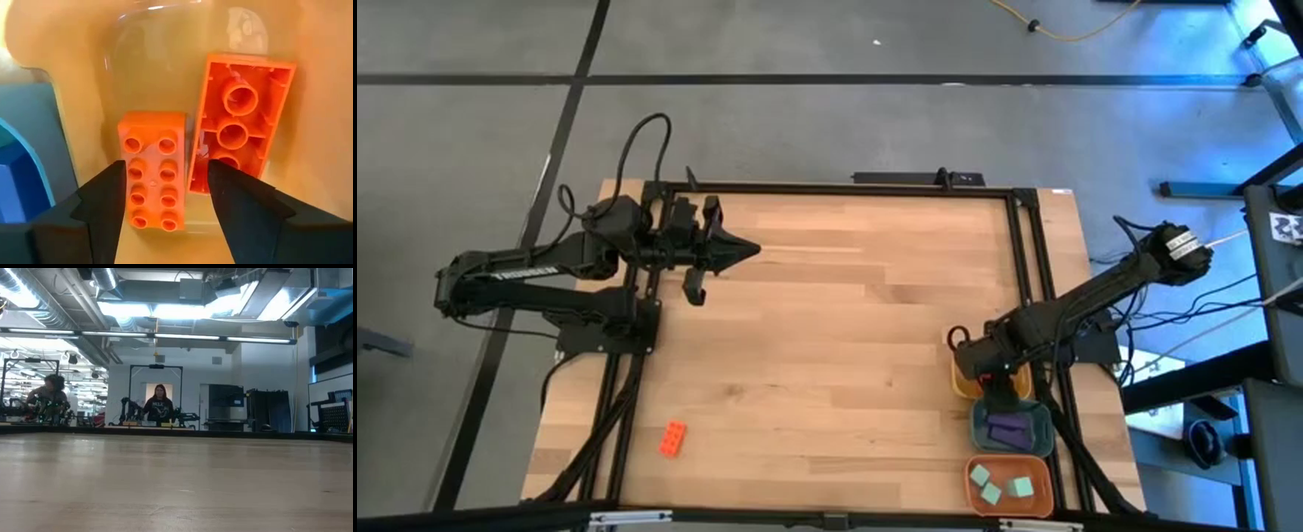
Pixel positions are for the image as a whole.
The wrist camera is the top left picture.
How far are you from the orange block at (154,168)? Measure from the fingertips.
8 millimetres
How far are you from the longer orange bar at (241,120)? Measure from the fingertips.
38 millimetres
